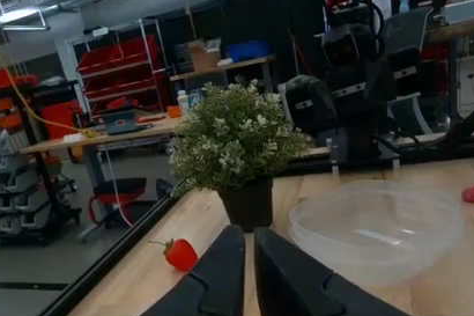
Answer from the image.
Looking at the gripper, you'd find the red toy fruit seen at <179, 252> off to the left in this shot.
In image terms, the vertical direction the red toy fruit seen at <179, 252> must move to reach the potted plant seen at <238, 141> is up.
